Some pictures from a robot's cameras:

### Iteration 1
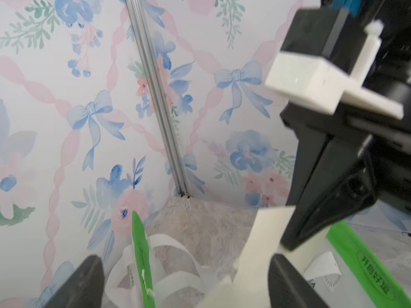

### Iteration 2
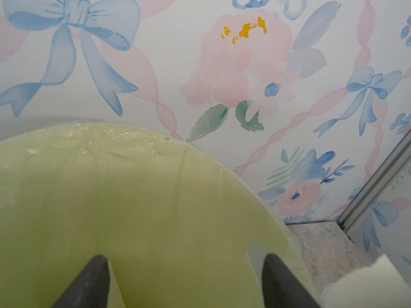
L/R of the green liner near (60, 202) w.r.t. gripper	Left
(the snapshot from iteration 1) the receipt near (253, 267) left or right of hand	Right
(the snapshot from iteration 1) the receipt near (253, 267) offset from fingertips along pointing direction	0.049 m
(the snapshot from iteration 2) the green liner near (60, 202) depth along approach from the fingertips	0.132 m
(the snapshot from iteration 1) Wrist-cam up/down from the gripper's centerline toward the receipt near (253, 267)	Down
